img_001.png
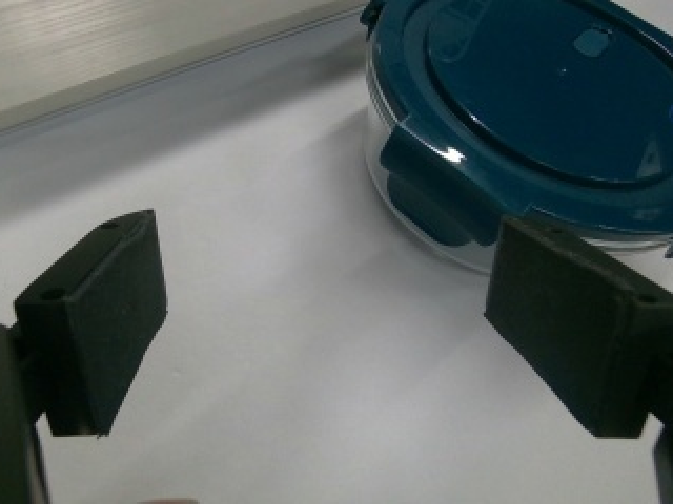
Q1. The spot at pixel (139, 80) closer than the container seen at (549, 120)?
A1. No

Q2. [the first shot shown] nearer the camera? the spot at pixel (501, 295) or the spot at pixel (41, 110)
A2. spot at pixel (501, 295)

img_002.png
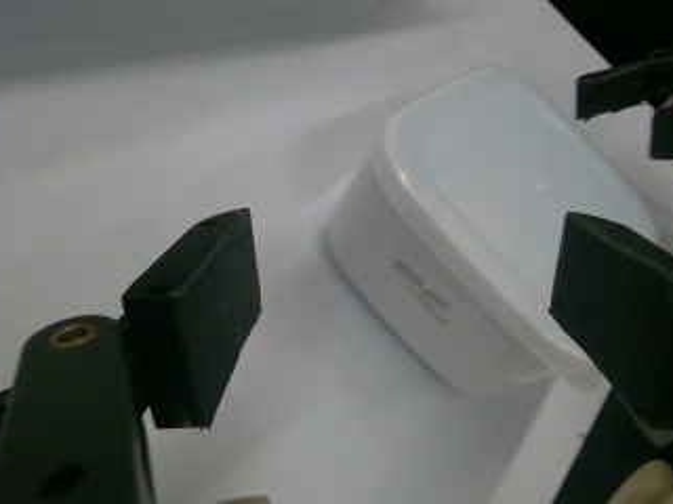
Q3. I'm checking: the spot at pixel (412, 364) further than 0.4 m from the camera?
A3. No

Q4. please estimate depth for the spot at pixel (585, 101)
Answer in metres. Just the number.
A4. 0.24

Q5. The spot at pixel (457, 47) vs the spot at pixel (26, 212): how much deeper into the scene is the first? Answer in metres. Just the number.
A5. 0.19

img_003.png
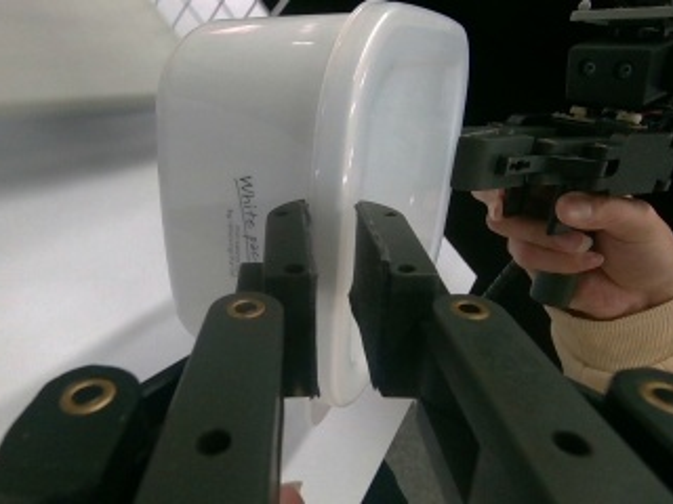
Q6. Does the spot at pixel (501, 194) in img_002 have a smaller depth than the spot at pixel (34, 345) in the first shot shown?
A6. No

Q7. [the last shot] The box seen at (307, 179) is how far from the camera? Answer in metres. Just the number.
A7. 0.13

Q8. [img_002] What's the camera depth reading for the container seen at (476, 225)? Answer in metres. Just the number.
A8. 0.15

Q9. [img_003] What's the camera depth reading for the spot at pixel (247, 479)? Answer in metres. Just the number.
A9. 0.05

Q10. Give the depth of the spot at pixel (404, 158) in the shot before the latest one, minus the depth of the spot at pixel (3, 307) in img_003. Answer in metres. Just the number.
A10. -0.04

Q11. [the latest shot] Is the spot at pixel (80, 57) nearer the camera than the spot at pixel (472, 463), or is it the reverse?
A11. spot at pixel (472, 463)

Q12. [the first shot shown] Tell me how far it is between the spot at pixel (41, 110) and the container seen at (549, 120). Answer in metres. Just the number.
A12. 0.21

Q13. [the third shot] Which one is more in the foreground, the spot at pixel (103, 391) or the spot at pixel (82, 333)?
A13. spot at pixel (103, 391)

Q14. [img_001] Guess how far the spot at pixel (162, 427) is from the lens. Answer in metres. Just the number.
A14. 0.15

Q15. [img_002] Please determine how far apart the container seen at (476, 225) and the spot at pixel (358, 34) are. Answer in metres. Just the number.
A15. 0.21

